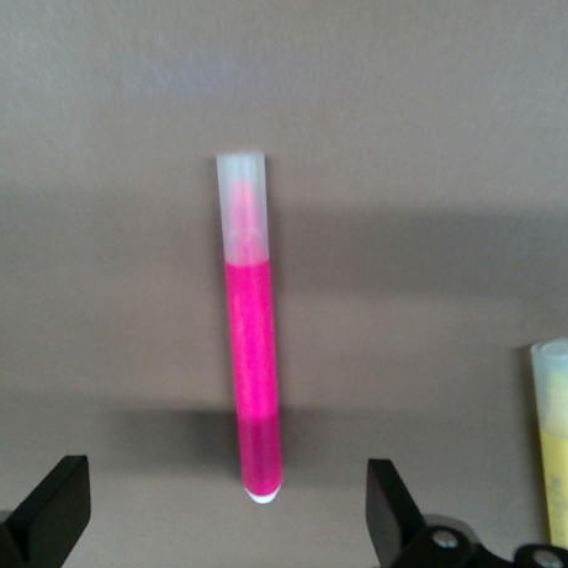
To reach the yellow pen seen at 555,357, does the magenta pen seen at 240,171 need to go left or right, judging by the image?
Answer: Right
If the robot picked up the yellow pen seen at 555,357, which way would it have to carry it in the image to reach the magenta pen seen at 240,171, down or up?
Answer: Up
